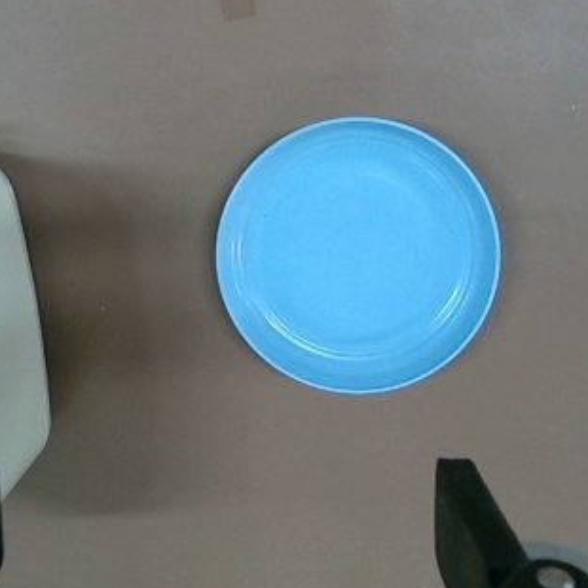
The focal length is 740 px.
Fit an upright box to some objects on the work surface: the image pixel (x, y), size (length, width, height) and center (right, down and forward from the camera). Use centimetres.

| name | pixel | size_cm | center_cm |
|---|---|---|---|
| blue plate | [359, 255] | [19.6, 19.3, 1.7] | [4.5, -2.8, 53.4] |

